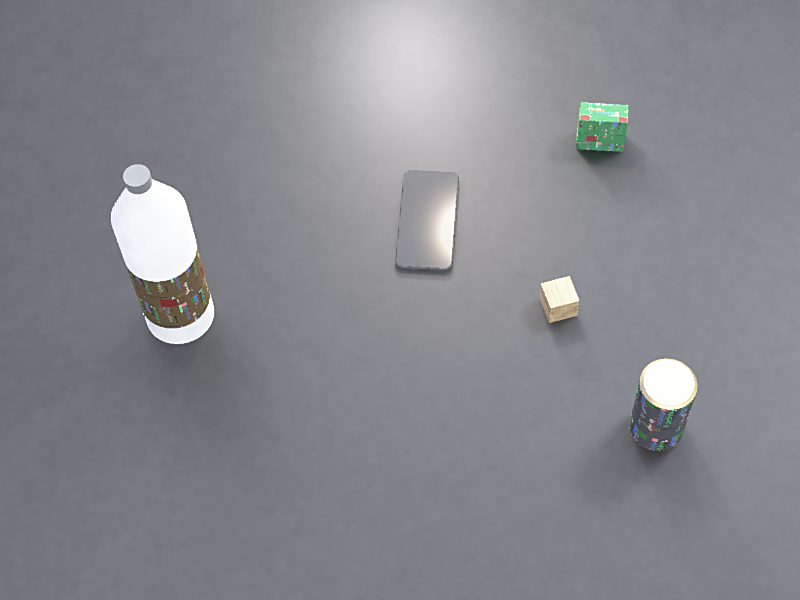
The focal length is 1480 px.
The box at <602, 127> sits 1.98 metres from the camera.
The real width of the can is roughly 0.06 metres.
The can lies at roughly 1.70 metres from the camera.
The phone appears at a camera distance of 1.97 metres.
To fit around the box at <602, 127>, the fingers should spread 0.06 metres.
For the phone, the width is 0.07 metres.
